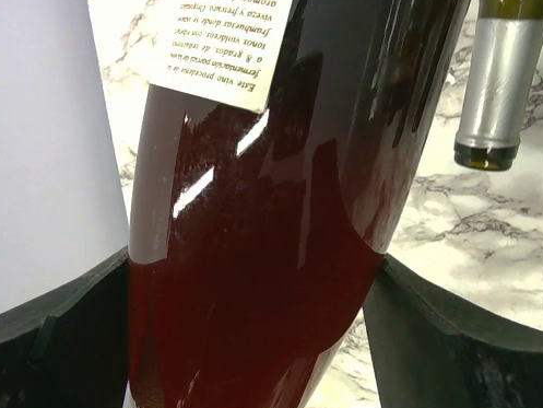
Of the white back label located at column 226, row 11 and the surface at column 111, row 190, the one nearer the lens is the white back label located at column 226, row 11.
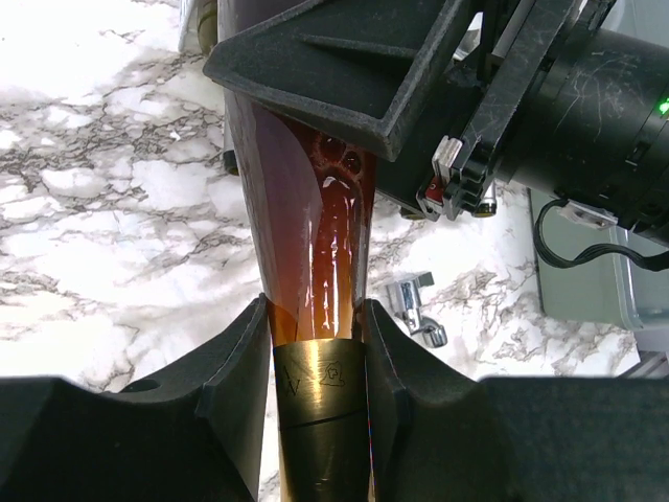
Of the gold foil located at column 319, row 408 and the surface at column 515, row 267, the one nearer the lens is the gold foil located at column 319, row 408.
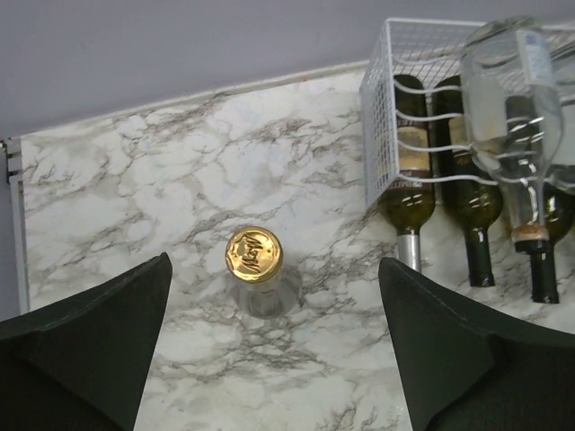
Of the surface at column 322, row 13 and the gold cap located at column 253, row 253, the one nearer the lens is the gold cap located at column 253, row 253.
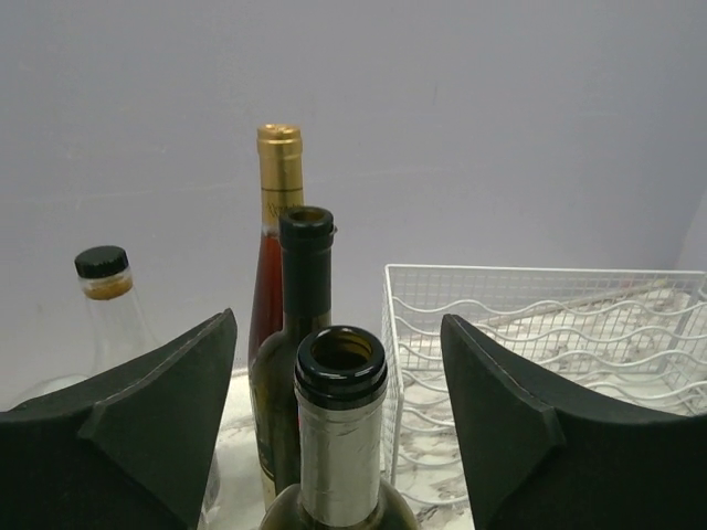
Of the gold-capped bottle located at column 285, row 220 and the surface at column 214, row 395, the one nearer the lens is the surface at column 214, row 395.
